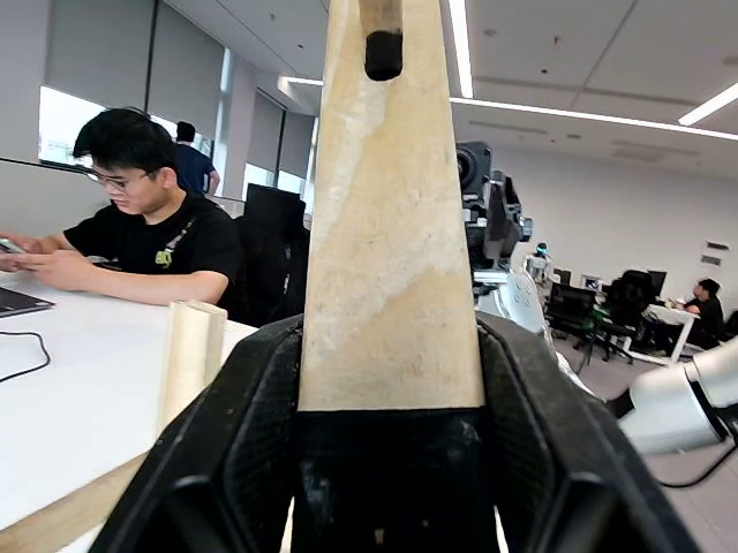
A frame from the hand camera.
Operator: Relative to the camera, is the spot at pixel column 316, row 319 nearer than the spot at pixel column 87, row 274?
Robot: Yes
Operator: Relative to the camera, is the spot at pixel column 476, row 445 nearer than the spot at pixel column 231, row 240?
Robot: Yes
Operator: depth of the spot at pixel column 345, row 380
Use a full sentence.
Robot: The spot at pixel column 345, row 380 sits 70 mm from the camera.
Operator: What's the camera's distance to the spot at pixel column 321, row 217? Use a full sentence.
Robot: From where the picture was taken, the spot at pixel column 321, row 217 is about 80 mm away.
Operator: Under 53 mm from the camera, the spot at pixel column 351, row 338?
Robot: No
